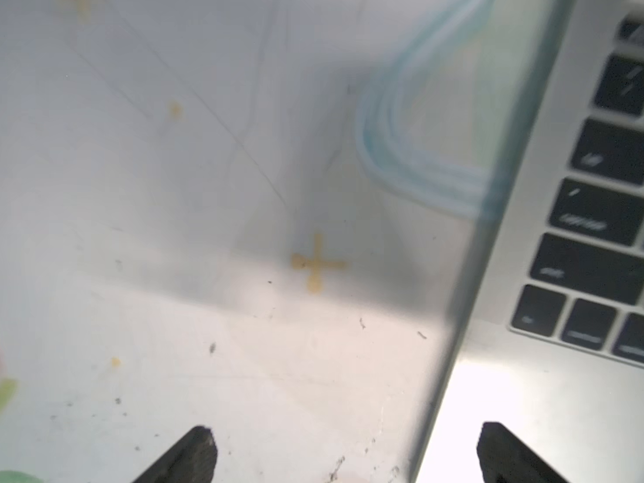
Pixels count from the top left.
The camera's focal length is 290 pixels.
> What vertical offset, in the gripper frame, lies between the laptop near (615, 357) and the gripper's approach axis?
The laptop near (615, 357) is 0.7 centimeters up.
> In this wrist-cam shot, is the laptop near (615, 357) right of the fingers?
Yes.
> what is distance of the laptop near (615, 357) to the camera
The camera is 11.2 centimeters from the laptop near (615, 357).
